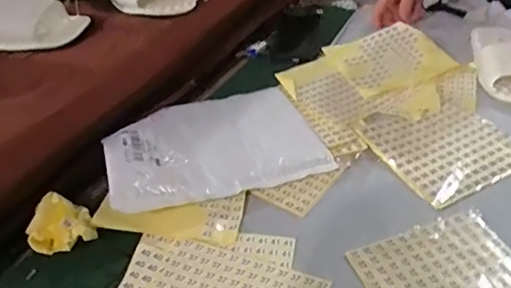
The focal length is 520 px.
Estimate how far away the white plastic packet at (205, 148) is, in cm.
67.2
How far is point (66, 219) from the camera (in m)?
0.56
